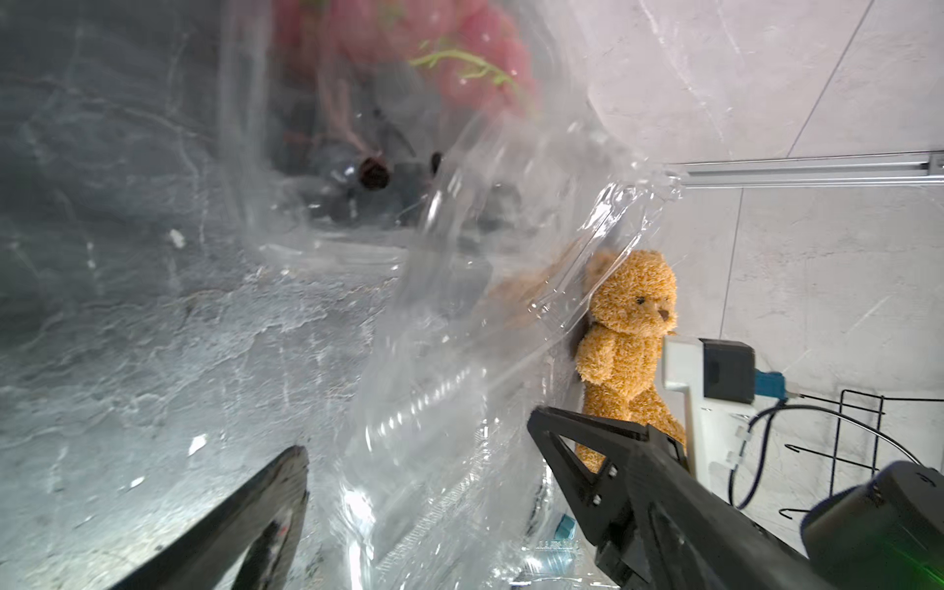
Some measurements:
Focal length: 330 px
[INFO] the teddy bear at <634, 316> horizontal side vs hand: right
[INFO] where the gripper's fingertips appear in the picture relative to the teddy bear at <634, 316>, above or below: below
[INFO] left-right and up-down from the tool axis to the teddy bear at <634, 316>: 21.7 cm right, then 14.7 cm down
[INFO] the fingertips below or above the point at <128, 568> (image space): above
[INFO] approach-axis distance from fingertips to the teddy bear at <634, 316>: 30.8 cm
